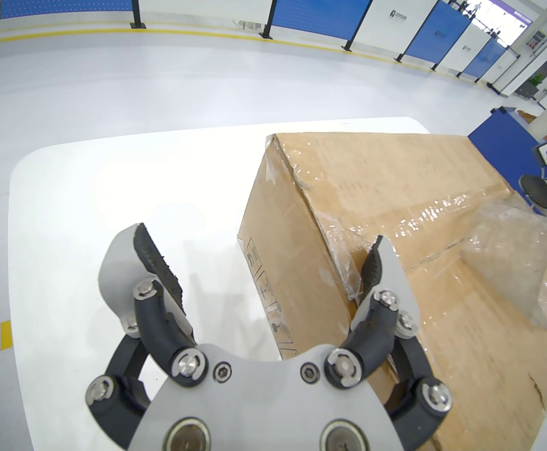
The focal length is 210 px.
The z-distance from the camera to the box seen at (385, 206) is 0.15 meters.
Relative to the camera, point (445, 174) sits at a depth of 0.19 meters.
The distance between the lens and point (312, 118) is 1.78 meters.
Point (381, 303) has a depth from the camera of 0.08 meters.
